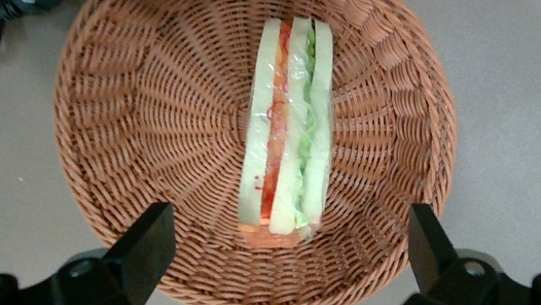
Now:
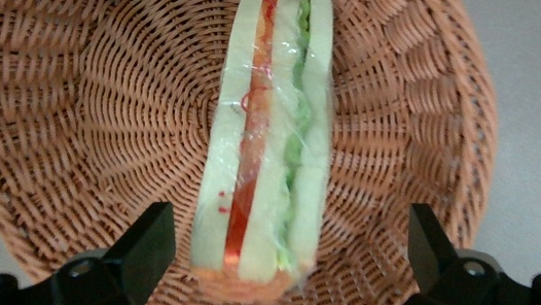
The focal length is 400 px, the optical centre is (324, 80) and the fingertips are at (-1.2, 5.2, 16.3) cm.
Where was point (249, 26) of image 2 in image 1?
[270, 54]
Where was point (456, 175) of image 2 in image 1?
[427, 164]
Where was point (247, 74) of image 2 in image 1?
[270, 92]
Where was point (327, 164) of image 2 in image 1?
[329, 156]
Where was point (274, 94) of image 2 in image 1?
[289, 106]
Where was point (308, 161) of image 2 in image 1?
[314, 154]
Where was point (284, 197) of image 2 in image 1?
[299, 179]
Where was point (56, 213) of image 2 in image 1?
[121, 197]
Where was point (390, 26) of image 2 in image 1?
[377, 49]
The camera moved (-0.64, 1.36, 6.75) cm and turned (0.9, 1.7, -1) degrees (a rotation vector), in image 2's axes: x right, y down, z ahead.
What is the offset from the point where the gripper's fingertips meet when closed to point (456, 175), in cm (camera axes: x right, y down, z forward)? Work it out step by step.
Match in image 1: (427, 164)
Lens distortion: small
Without the rotation = (427, 164) rotated by (-0.9, -1.7, 1) degrees = (413, 172)
Disparity in x = 413 − 456 = -43 px
Pixels from centre = 413 − 324 = 89 px
Depth = (focal length × move right − pixels from centre × move ahead) ÷ disparity = (400 × (-0.64) − 89 × 6.75) ÷ (-43) = (-256 − 600.75) ÷ (-43) = -856.75 ÷ (-43) = 19.9 cm
Right of the camera = (x − centre x) × depth ÷ focal length = (456 − 324) × 19.9 ÷ 400 = 6.6 cm
Down from the camera = (y − centre y) × depth ÷ focal length = (175 − 80) × 19.9 ÷ 400 = 4.7 cm
Offset = (right, down, depth) − fingertips = (6.6, 4.7, 19.9) − (-1.2, 5.2, 16.3) = (7.8, -0.5, 3.6) cm
Would the fingertips close on that exact spot? no
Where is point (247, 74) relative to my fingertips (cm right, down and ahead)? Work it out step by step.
Match in image 1: (270, 92)
Lens distortion: small
Without the rotation = (270, 92) rotated by (-0.9, -1.7, 1) degrees = (258, 97)
Disparity in y = 97 − 74 = 23 px
Pixels from centre = 97 − 80 = 17 px
Depth = (focal length × move down − pixels from centre × move ahead) ÷ disparity = (400 × 1.36 − 17 × 6.75) ÷ 23 = (544 − 114.75) ÷ 23 = 429.25 ÷ 23 = 18.7 cm
Right of the camera = (x − centre x) × depth ÷ focal length = (247 − 324) × 18.7 ÷ 400 = -3.6 cm
Down from the camera = (y − centre y) × depth ÷ focal length = (74 − 80) × 18.7 ÷ 400 = -0.3 cm
Offset = (right, down, depth) − fingertips = (-3.6, -0.3, 18.7) − (-1.2, 5.2, 16.3) = (-2.4, -5.5, 2.4) cm
Would the fingertips close on that exact spot? no
